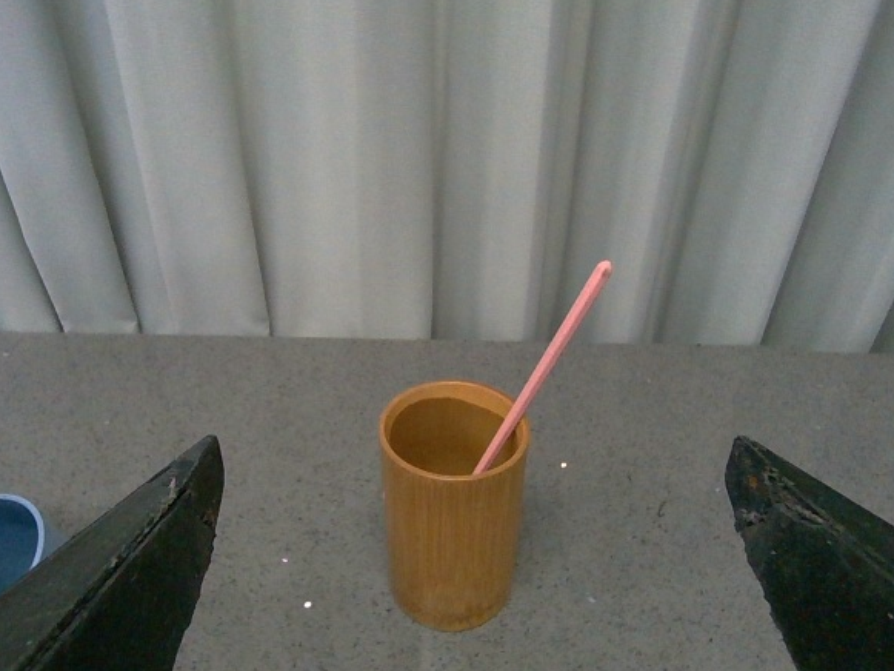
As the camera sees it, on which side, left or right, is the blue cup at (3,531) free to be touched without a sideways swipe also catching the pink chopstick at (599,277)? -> Left
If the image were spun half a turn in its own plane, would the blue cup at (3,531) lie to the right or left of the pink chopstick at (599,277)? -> Right
